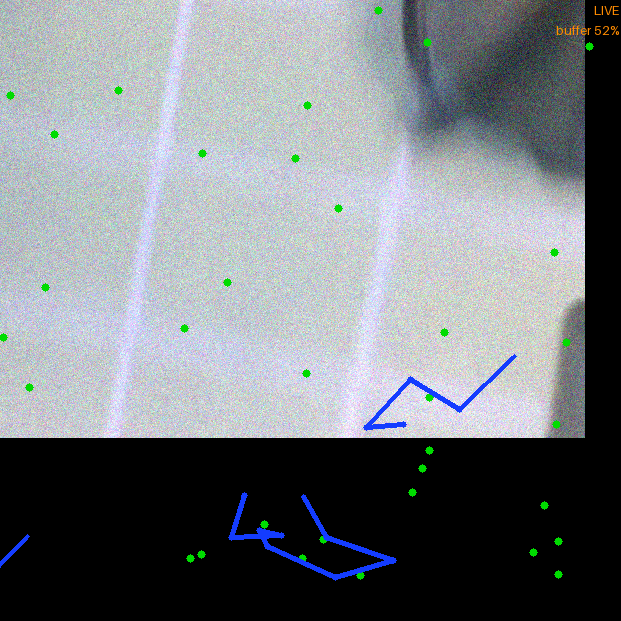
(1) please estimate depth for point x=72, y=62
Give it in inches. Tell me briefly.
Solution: 11.1 inches, roughly.
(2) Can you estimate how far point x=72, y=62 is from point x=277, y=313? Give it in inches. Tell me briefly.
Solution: Estimated: 2.6 inches.
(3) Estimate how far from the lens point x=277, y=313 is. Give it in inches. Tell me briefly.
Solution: Roughly 11.3 inches.
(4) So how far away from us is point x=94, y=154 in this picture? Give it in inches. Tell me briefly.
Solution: About 11.3 inches from the camera.
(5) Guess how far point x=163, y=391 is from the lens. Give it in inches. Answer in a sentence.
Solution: I'd estimate 11.5 inches.
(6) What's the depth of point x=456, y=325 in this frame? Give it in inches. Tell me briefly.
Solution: 11.1 inches, roughly.
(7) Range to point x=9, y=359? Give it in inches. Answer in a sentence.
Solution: It's roughly 11.6 inches from the lens.
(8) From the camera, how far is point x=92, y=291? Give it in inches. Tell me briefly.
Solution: Looks like 11.5 inches.
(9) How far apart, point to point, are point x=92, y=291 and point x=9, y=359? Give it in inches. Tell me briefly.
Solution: Roughly 1.0 inches in a straight line.
